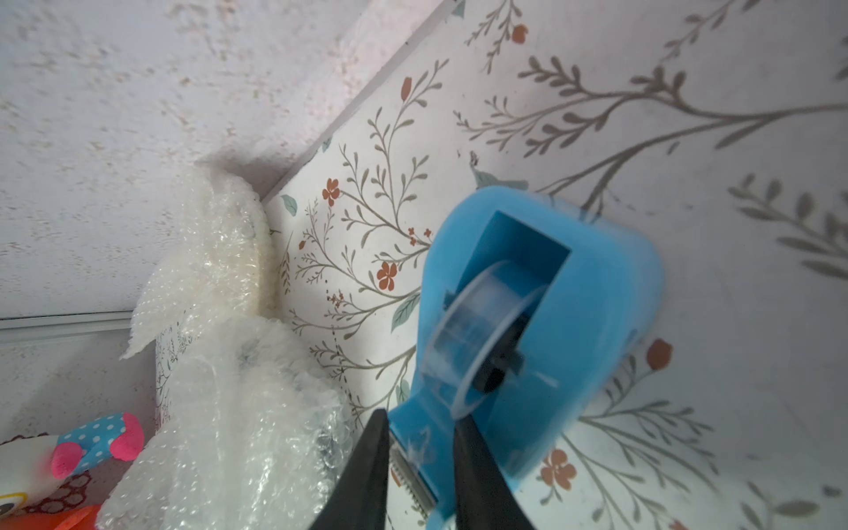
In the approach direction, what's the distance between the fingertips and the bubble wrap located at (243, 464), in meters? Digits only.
0.024
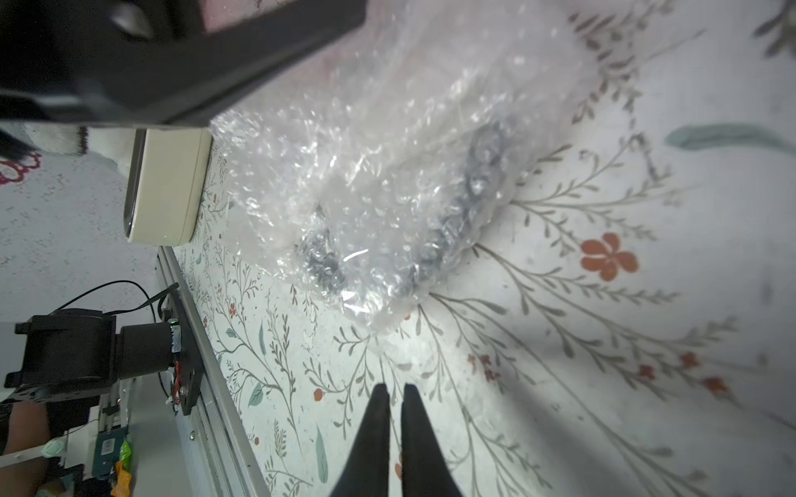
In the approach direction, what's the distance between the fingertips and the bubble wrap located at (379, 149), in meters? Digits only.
0.042
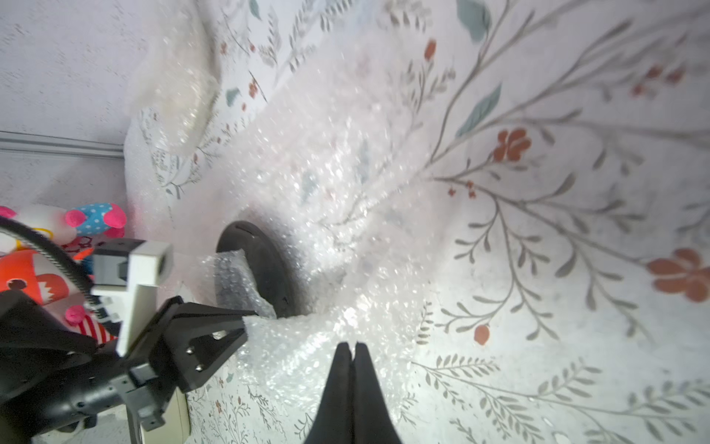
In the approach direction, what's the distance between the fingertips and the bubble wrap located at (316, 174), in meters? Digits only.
0.141
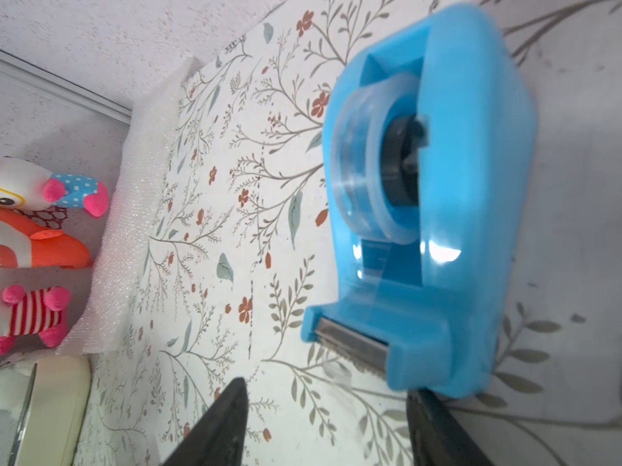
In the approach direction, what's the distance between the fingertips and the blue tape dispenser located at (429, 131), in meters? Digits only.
0.009
